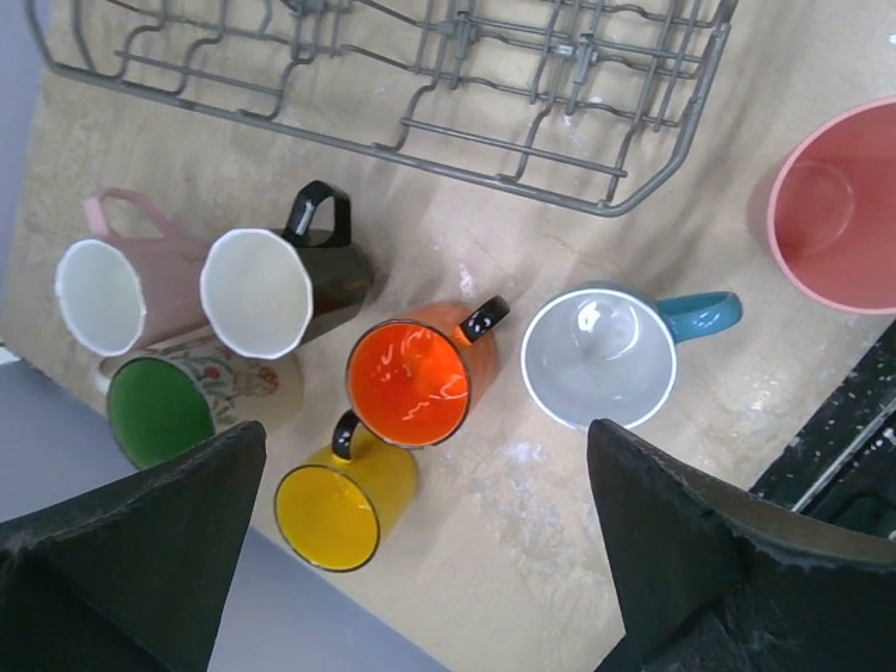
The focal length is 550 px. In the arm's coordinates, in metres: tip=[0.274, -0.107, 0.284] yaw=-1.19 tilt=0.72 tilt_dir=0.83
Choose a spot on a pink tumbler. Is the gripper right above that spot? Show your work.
Pink tumbler: at (822, 209)
Spot straight below the gripper: (548, 327)
Error right in the image ≈ 0.150 m
Error up in the image ≈ 0.068 m
Image right, in the arm's axes = (cos(yaw), sin(yaw)) = (cos(-1.19), sin(-1.19)) = (0.372, -0.928)
Image up, in the arm's axes = (-sin(yaw), cos(yaw)) = (0.928, 0.372)
Move = error right · image right + error up · image up = 0.150 · (0.372, -0.928) + 0.068 · (0.928, 0.372) = (0.119, -0.114) m
New position = tip + move = (0.274, -0.107) + (0.119, -0.114) = (0.393, -0.221) m
Length of the move = √(0.119² + (-0.114)²) = 0.165 m
Lined up (within 0.02 m)? 0.165 ≥ 0.02, so no
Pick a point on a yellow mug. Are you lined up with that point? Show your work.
Yellow mug: at (340, 503)
Spot straight below the gripper: (548, 327)
Error right in the image ≈ -0.160 m
Error up in the image ≈ -0.152 m
Image right, in the arm's axes = (cos(yaw), sin(yaw)) = (cos(-1.19), sin(-1.19)) = (0.372, -0.928)
Image up, in the arm's axes = (-sin(yaw), cos(yaw)) = (0.928, 0.372)
Move = error right · image right + error up · image up = -0.160 · (0.372, -0.928) + (-0.152) · (0.928, 0.372) = (-0.201, 0.092) m
New position = tip + move = (0.274, -0.107) + (-0.201, 0.092) = (0.073, -0.015) m
Length of the move = √((-0.201)² + 0.092²) = 0.221 m
Lined up (within 0.02 m)? 0.221 ≥ 0.02, so no
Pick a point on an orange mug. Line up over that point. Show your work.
Orange mug: at (424, 364)
Spot straight below the gripper: (548, 327)
Error right in the image ≈ -0.113 m
Error up in the image ≈ -0.052 m
Image right, in the arm's axes = (cos(yaw), sin(yaw)) = (cos(-1.19), sin(-1.19)) = (0.372, -0.928)
Image up, in the arm's axes = (-sin(yaw), cos(yaw)) = (0.928, 0.372)
Move = error right · image right + error up · image up = -0.113 · (0.372, -0.928) + (-0.052) · (0.928, 0.372) = (-0.090, 0.086) m
New position = tip + move = (0.274, -0.107) + (-0.090, 0.086) = (0.184, -0.021) m
Length of the move = √((-0.090)² + 0.086²) = 0.124 m
Lined up before the move (within 0.02 m)? 0.124 ≥ 0.02, so no
